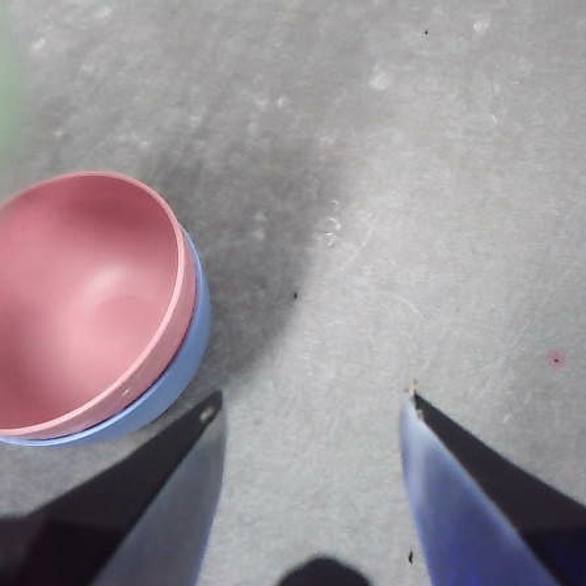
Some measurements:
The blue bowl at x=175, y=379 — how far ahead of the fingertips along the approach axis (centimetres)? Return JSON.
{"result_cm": 15.0}
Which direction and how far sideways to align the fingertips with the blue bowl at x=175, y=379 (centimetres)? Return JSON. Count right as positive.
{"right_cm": -7.1}
